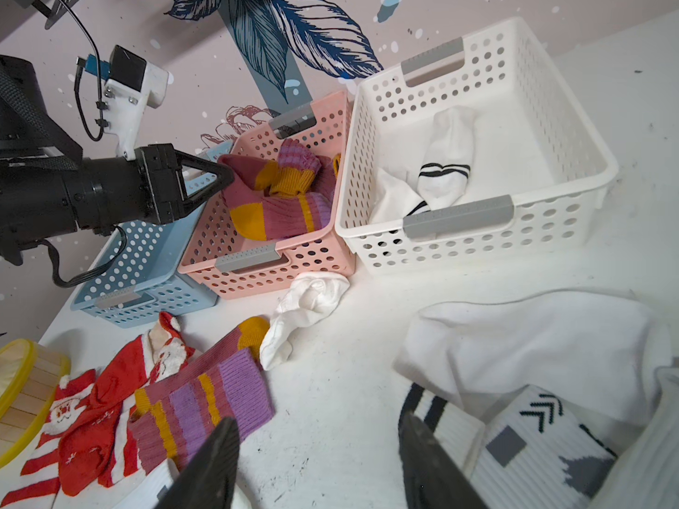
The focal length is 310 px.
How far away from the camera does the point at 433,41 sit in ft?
1.636

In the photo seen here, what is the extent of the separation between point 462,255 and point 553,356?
102 mm

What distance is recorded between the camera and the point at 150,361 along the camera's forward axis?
0.398 m

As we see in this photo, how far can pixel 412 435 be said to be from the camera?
82mm

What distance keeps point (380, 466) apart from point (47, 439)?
1.475 ft

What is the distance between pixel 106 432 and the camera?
1.164 ft

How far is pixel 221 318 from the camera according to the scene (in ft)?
1.342

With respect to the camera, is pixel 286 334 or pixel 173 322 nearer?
pixel 286 334

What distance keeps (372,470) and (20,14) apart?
0.815m

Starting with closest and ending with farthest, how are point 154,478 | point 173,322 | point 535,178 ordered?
point 154,478 < point 535,178 < point 173,322

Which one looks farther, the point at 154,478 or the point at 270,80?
the point at 270,80

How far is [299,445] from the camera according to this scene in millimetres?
274

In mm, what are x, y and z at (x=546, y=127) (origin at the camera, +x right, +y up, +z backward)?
(213, 123, -341)

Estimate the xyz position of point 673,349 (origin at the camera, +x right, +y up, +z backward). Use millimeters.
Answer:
(218, -58, -222)

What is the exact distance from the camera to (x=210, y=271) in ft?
1.202

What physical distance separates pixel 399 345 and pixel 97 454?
0.361m

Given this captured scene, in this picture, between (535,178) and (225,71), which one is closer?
(535,178)

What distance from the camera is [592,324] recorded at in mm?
236

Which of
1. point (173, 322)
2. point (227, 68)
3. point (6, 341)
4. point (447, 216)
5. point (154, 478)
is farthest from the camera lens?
point (6, 341)

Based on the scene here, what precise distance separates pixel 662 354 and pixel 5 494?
68.5 centimetres

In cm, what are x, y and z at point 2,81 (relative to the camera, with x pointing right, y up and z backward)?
(-23.4, 11.2, -19.8)

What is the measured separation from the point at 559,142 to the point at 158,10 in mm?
597

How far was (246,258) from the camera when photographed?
1.075ft
